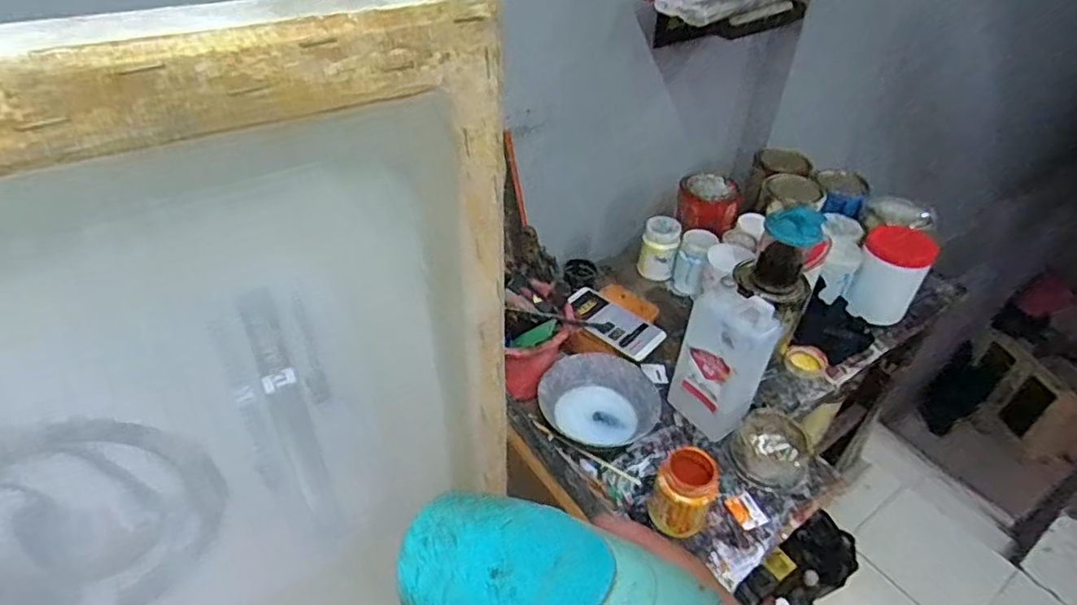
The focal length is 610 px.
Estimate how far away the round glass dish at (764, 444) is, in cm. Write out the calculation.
Edge pixels: (769, 407), (769, 490)
Physical size ≈ 10.8 cm
Size in the image = 490 - 407 = 83 px
Distance = focal length × physical size / size in the image = 610 × 10.8 / 83 = 79.4 cm
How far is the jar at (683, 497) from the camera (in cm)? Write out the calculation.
Edge pixels: (699, 448), (670, 537)
Physical size ≈ 10.9 cm
Size in the image = √((699 - 670)² + (537 - 448)²) = 94 px
Distance = focal length × physical size / size in the image = 610 × 10.9 / 94 = 70.7 cm
